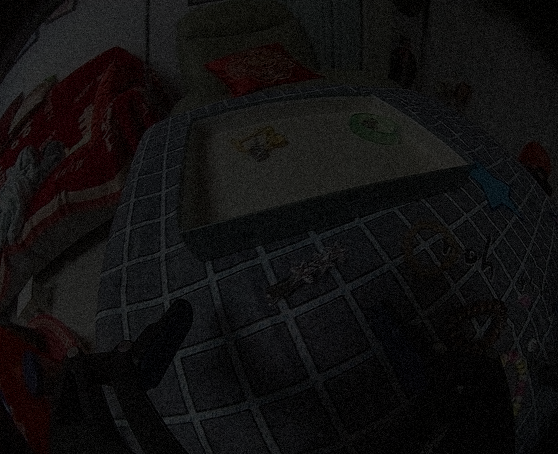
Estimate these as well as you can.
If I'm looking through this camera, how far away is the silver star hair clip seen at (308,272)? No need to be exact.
~138 millimetres

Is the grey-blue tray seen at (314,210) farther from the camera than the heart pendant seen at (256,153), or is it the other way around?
the heart pendant

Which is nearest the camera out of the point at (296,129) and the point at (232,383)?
the point at (232,383)

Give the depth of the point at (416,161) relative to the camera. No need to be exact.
~205 millimetres

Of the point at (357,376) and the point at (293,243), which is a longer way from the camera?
the point at (293,243)

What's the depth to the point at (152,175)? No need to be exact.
~223 millimetres

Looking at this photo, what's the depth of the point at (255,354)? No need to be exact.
~110 millimetres

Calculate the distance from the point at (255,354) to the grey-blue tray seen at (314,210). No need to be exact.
~96 millimetres

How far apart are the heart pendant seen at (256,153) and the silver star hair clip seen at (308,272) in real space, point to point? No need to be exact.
~138 millimetres

